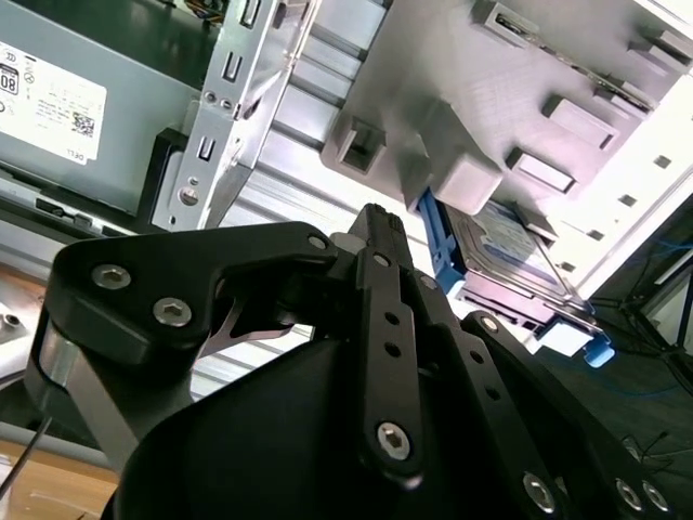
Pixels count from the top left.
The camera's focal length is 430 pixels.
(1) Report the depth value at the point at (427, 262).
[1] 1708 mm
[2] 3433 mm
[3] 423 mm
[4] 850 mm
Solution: [3] 423 mm
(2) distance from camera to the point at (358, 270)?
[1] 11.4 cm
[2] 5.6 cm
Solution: [1] 11.4 cm
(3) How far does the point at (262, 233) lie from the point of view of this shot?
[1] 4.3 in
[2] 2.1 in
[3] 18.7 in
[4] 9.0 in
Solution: [1] 4.3 in
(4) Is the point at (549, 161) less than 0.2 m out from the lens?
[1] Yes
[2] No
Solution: [2] No
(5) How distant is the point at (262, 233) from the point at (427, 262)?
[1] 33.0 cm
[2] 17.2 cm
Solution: [1] 33.0 cm
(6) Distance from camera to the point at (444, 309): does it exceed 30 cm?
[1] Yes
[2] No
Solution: [2] No
